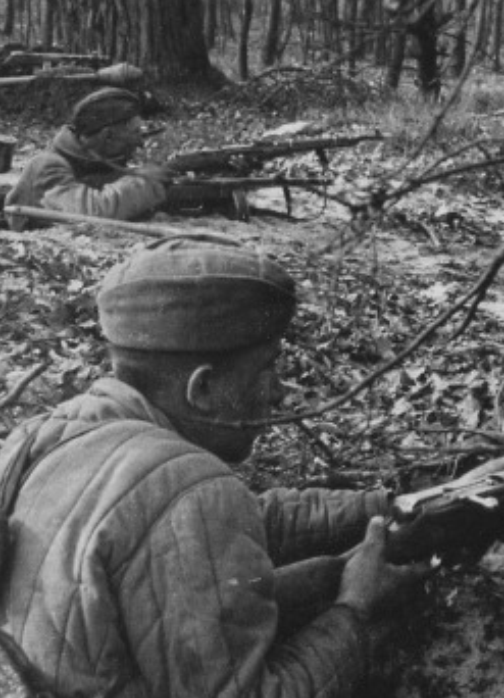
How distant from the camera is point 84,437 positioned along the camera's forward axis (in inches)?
128

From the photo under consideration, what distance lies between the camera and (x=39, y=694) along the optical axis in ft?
10.0

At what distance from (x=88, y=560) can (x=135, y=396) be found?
471 millimetres

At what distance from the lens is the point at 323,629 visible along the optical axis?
11.2ft

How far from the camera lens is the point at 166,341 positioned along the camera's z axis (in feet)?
11.2

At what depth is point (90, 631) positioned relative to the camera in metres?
3.08

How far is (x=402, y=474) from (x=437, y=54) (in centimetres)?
118

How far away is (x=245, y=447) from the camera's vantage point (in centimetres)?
356

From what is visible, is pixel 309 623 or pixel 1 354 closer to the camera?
pixel 309 623

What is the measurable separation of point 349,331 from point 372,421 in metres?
0.28

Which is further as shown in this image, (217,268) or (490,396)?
(490,396)

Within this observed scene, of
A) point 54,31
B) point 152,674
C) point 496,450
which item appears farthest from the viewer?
point 54,31

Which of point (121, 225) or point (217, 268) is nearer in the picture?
point (217, 268)

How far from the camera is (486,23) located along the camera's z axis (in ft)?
12.0

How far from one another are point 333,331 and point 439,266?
0.39 metres

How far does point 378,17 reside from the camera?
3.93 metres

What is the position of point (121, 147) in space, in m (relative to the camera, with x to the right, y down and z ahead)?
(-0.36, -0.55, 4.21)

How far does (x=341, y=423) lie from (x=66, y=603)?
4.97 ft

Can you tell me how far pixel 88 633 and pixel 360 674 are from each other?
68 cm

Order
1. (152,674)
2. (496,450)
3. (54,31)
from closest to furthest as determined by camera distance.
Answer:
1. (152,674)
2. (496,450)
3. (54,31)

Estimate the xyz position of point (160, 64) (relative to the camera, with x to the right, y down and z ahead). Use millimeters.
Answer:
(-272, -842, 4519)

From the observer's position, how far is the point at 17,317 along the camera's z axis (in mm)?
4847

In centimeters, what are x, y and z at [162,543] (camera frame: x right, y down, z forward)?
(-18, 40, 310)
